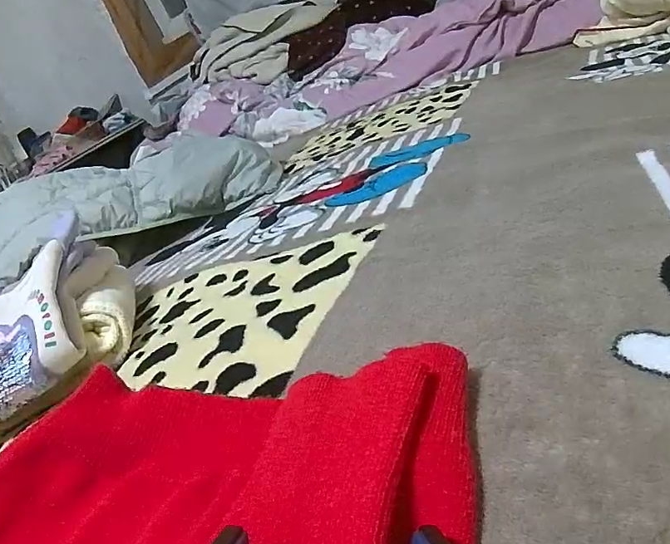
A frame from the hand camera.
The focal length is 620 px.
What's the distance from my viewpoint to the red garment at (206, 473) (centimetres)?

approximately 19.6 cm

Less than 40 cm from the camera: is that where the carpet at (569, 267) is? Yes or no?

yes

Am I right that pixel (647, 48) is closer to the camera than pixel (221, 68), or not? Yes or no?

yes

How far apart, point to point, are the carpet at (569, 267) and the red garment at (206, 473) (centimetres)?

approximately 17.5 cm

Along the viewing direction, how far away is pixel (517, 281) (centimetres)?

approximately 26.9 cm

